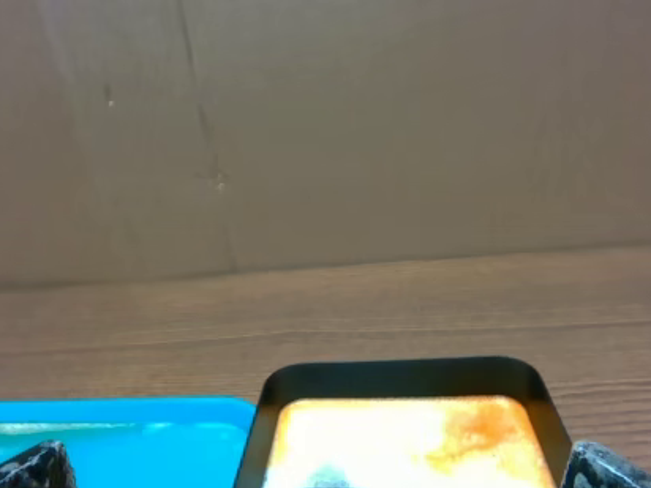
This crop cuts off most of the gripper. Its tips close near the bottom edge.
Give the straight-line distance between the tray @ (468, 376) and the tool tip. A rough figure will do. 294mm
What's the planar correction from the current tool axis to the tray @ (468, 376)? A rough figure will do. 108mm to the right, 142mm down
